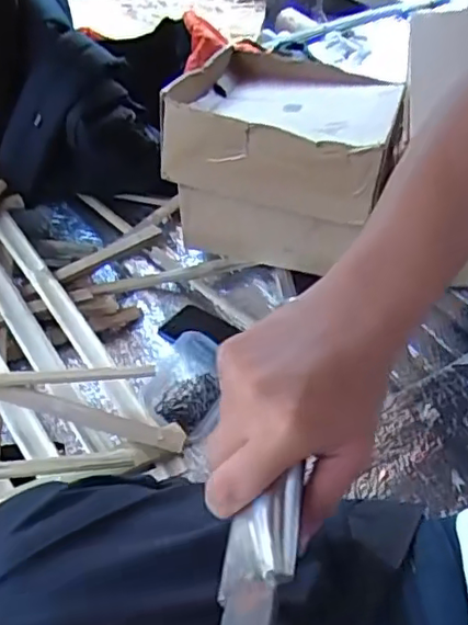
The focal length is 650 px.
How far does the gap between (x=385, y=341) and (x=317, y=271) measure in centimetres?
55.8

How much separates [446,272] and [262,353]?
0.396 feet

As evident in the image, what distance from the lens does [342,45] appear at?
1.55 m

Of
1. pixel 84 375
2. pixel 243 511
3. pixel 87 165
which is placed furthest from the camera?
pixel 87 165

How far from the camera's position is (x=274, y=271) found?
899 millimetres

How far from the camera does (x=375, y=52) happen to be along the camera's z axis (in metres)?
1.62

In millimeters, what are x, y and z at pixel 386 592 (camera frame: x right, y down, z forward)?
(98, 179, 404)

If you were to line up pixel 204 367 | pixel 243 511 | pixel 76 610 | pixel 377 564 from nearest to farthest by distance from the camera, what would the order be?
1. pixel 243 511
2. pixel 76 610
3. pixel 377 564
4. pixel 204 367

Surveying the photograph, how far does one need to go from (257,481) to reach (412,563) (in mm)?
207

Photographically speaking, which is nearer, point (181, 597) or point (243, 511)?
point (243, 511)

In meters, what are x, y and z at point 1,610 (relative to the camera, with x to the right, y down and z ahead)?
(-0.130, 0.167, 0.361)

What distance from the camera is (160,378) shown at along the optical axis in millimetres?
736

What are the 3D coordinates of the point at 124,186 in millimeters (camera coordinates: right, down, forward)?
(-158, -181, 960)

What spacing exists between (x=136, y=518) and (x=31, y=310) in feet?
1.31

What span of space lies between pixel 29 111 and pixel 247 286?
0.35 meters

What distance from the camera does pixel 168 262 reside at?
0.92m

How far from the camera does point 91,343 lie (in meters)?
0.72

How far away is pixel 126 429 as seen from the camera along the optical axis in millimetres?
610

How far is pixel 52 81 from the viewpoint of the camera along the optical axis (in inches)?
31.60

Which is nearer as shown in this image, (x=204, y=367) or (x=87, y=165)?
(x=204, y=367)

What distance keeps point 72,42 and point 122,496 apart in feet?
2.26

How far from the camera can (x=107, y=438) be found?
60.3 centimetres

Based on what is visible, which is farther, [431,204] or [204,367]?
[204,367]
